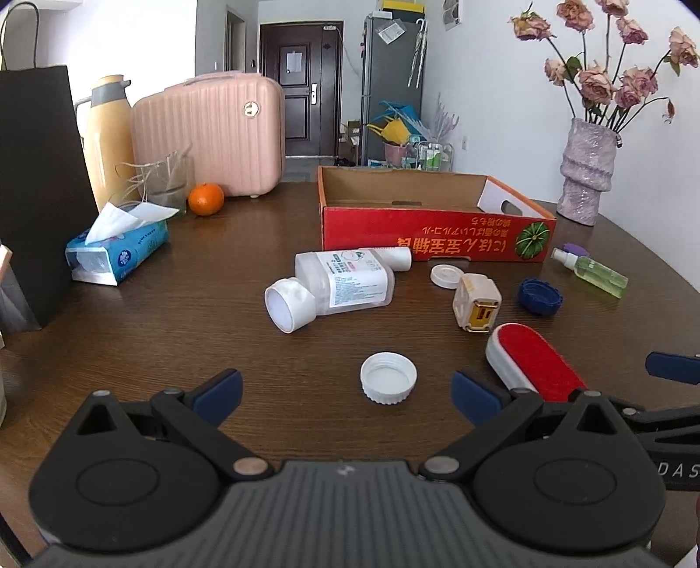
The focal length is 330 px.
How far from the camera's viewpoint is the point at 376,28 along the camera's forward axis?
7.494ft

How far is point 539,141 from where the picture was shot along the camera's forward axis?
1.062m

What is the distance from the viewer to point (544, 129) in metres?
1.019

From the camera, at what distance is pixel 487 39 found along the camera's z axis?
4.222ft

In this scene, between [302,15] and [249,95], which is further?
[302,15]

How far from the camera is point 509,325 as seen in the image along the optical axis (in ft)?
0.861

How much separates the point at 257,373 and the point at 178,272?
21.0 cm

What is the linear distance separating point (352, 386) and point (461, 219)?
9.67 inches

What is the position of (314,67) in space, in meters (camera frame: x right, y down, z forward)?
(-0.469, -3.209, 3.866)

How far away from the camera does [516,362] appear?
226mm

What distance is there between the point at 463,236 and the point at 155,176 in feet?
1.688

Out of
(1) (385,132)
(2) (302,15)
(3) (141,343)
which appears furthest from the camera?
(2) (302,15)

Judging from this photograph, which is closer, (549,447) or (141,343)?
(549,447)

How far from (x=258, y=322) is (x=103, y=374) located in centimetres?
16.0

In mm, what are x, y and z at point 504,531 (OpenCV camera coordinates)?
(26, 40, 38)

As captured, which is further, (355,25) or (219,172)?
(355,25)

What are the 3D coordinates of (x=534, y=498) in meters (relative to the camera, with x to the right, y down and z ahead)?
(0.034, 0.038, 0.044)

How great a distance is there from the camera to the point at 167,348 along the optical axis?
0.864 ft

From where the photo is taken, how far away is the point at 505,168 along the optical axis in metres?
1.368

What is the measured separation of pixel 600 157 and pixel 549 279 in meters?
0.414

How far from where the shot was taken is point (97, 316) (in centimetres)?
29.2

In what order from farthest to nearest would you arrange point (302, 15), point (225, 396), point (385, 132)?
point (302, 15)
point (385, 132)
point (225, 396)
